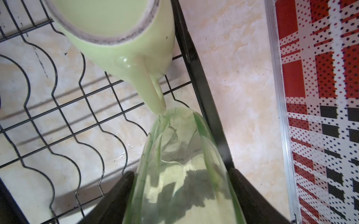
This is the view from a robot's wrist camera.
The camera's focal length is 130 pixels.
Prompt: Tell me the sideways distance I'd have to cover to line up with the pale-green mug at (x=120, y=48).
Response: left: 3.6 cm

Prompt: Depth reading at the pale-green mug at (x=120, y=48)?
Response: 7.4 cm

